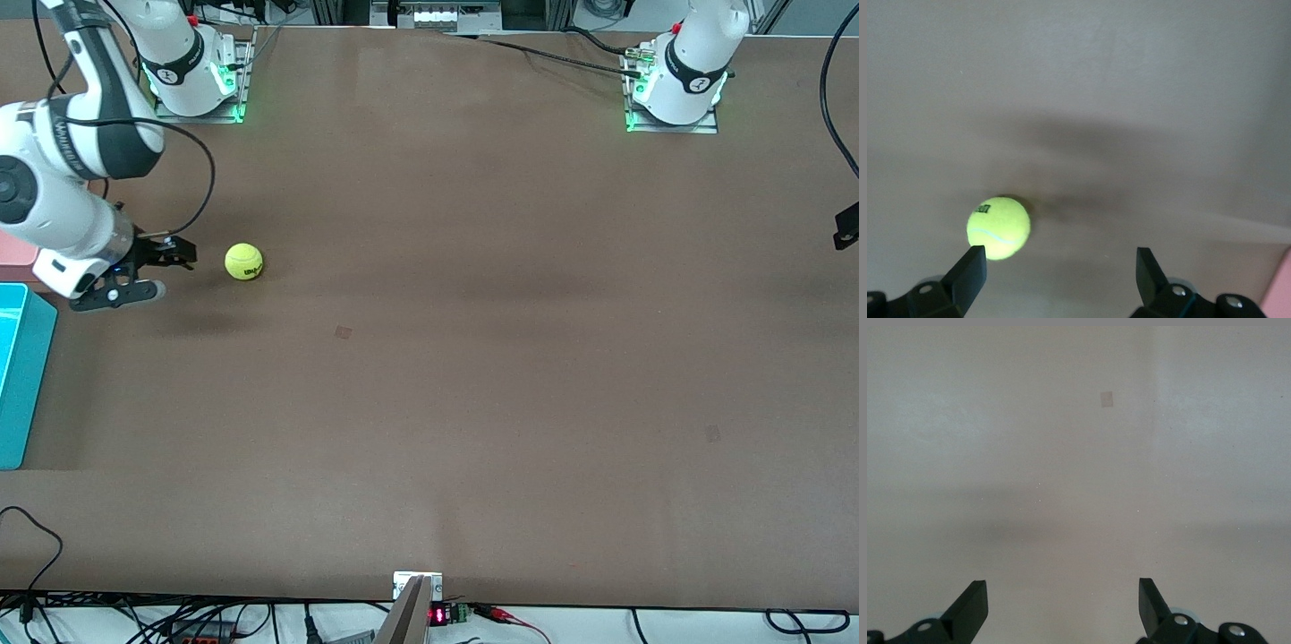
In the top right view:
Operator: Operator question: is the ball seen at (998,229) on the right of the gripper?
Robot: no
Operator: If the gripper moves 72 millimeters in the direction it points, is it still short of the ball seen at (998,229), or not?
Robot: yes
